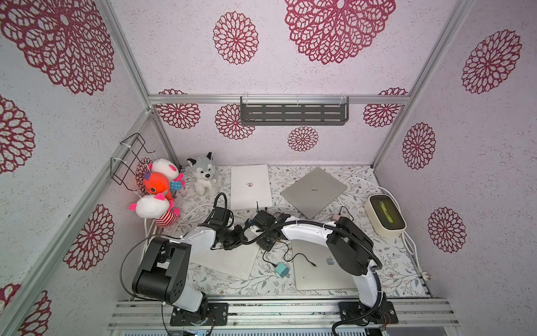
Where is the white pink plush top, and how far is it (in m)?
(165, 166), 0.952 m
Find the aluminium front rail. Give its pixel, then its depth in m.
(244, 314), 0.769 m
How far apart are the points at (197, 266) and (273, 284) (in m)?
0.327
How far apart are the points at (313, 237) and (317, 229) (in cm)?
3.0
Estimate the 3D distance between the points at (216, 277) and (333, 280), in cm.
46.8
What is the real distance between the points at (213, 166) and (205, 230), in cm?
43.4
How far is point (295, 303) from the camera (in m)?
0.789
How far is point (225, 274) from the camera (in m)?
0.840
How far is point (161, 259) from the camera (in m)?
0.504
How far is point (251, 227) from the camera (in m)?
0.847
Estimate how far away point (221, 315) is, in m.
0.747
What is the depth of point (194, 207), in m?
1.056
